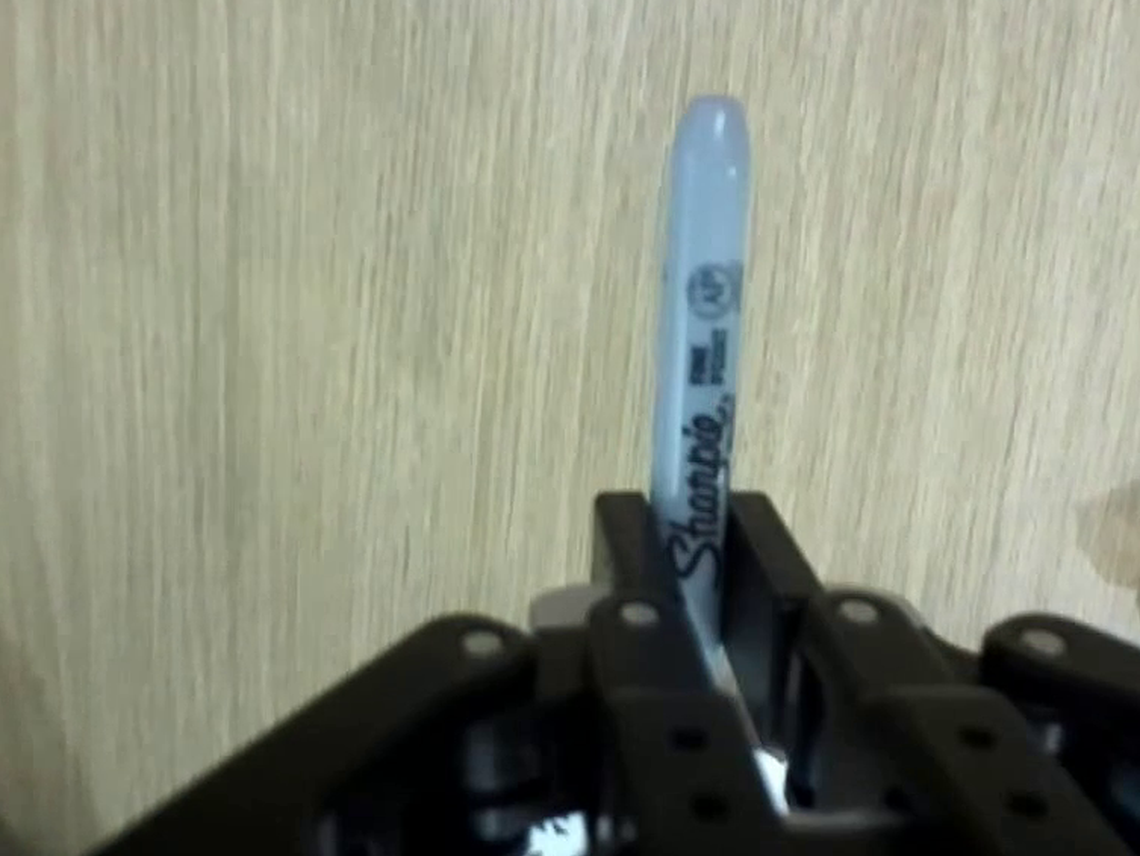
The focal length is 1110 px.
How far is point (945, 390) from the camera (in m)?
0.27
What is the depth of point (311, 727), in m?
0.11
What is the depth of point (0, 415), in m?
0.25
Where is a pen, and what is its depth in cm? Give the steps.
Pixel: (707, 181)
Opposite edges: (658, 372), (735, 377)
Apparent size = sqrt((735 - 658)**2 + (377 - 372)**2) = 77 px
Physical size ~ 1.1 cm
Distance from the camera = focal length * physical size / apparent size = 1110 * 1.1 / 77 = 15.9 cm
